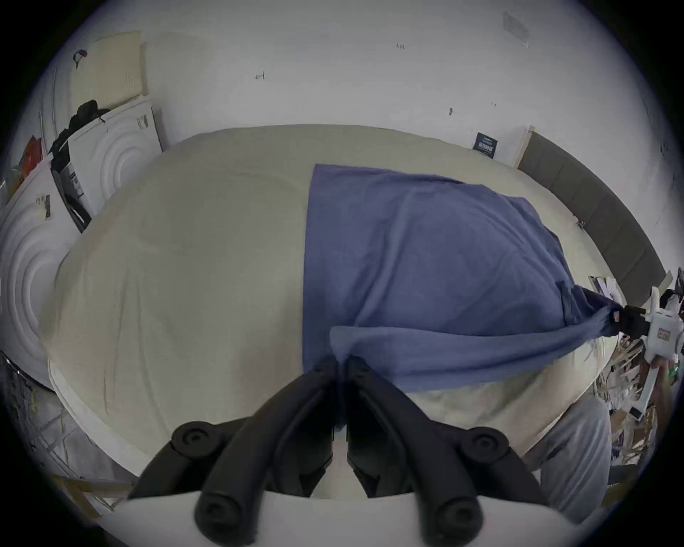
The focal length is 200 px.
(1) Camera-to-surface at <267, 173> range, in millimetres?
Solution: 376mm or so.
(2) the depth at the surface at <493, 186>, in millimetres?
Solution: The depth is 497mm.
(3) Is the surface at <217, 361> nearer to the camera than the surface at <435, 151>, or the other way round?
Solution: It's the surface at <217, 361>.
(4) Quick sanity check: the surface at <195, 232> more than 400mm out from the camera? Return a boolean.
Solution: False
